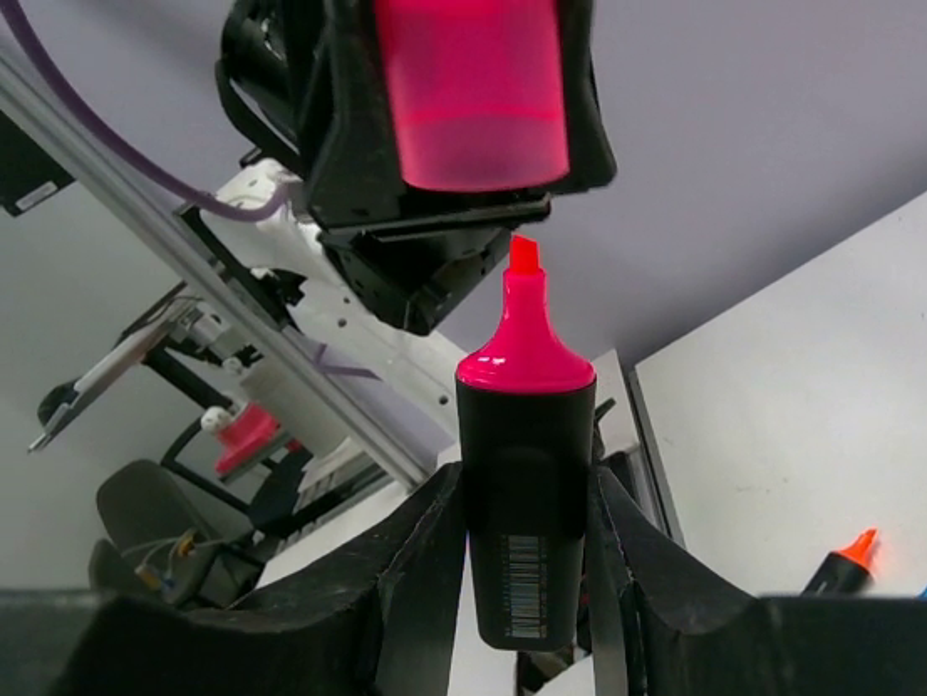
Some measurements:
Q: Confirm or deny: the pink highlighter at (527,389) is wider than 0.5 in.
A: yes
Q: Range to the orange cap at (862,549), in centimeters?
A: 40.1 cm
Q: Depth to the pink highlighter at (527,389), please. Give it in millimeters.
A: 125 mm
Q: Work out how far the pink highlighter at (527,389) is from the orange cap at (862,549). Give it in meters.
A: 0.351 m
